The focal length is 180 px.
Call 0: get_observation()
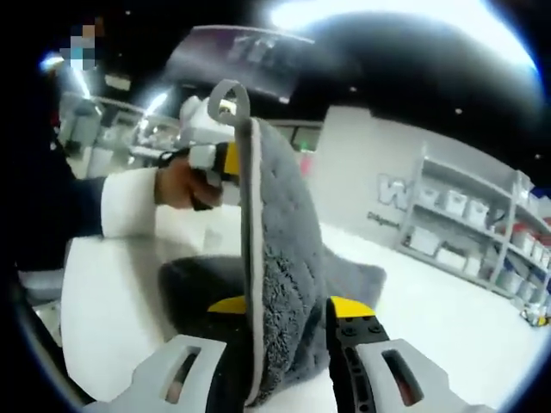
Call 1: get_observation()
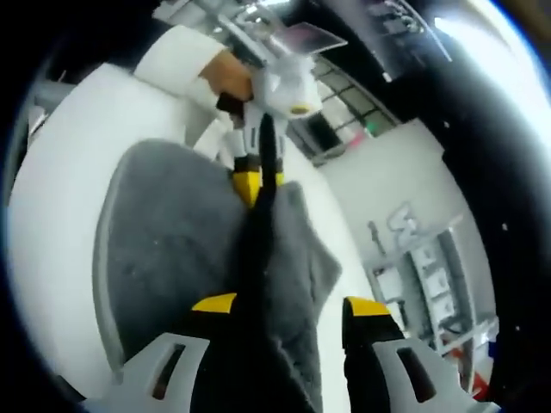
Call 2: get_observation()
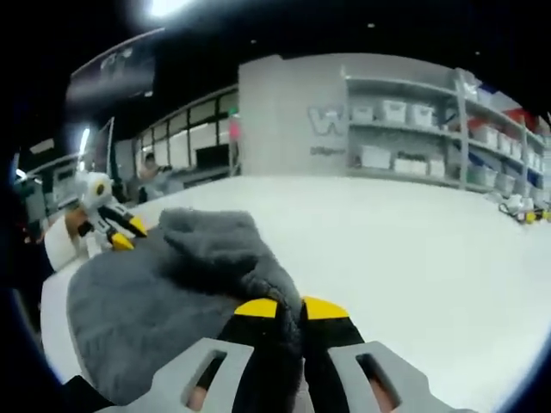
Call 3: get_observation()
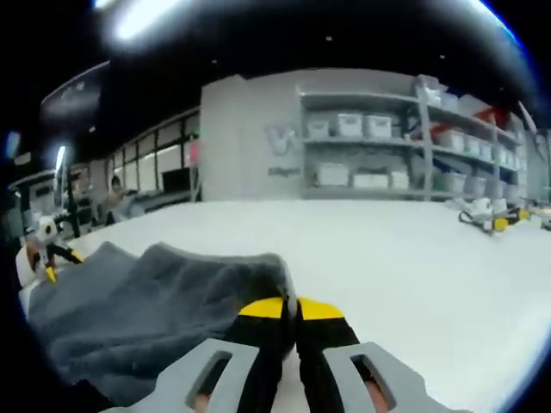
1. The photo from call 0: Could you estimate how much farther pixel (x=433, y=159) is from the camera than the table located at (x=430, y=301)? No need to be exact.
125 cm
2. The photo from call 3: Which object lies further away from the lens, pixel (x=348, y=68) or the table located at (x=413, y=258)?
pixel (x=348, y=68)
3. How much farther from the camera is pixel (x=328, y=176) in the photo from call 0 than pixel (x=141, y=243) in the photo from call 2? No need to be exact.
261 cm
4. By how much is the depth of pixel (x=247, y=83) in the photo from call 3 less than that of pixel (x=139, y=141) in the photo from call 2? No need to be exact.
196 cm
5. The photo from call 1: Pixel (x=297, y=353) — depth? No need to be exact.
9 cm
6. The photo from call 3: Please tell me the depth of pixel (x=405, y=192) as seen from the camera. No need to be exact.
181 cm
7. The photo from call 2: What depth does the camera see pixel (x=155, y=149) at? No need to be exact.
438 cm
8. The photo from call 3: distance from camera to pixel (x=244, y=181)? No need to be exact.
271 cm
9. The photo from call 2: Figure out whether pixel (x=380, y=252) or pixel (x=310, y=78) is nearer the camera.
pixel (x=380, y=252)
